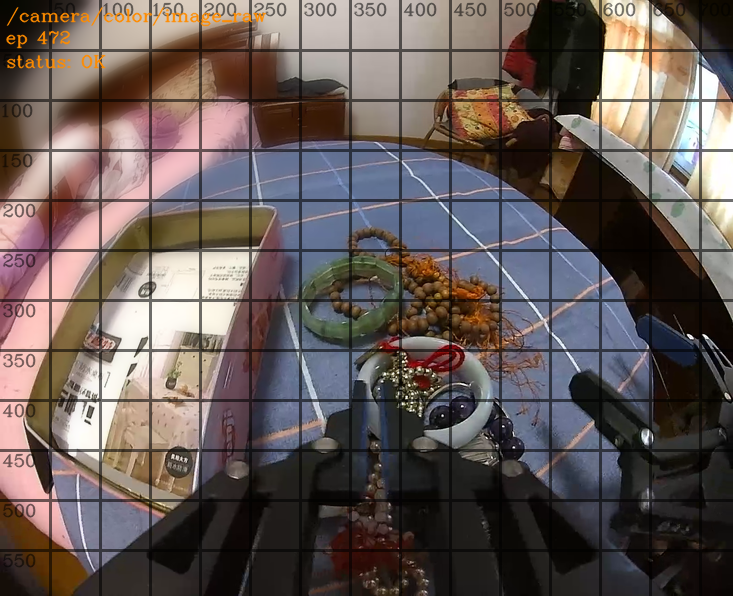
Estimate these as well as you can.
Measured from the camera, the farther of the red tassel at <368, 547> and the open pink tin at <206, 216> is the open pink tin.
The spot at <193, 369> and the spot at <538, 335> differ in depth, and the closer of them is the spot at <193, 369>.
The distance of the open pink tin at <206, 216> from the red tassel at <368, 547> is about 23.8 centimetres.
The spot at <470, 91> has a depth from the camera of 108.2 centimetres.
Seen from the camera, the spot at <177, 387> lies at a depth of 13.9 centimetres.
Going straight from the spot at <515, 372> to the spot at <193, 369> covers 20.8 centimetres.
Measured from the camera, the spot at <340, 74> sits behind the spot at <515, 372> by 120.9 centimetres.
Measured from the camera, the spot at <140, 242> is 18.6 centimetres away.
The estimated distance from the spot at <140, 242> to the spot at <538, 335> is 34.5 centimetres.
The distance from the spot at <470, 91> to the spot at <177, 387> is 169.8 centimetres.
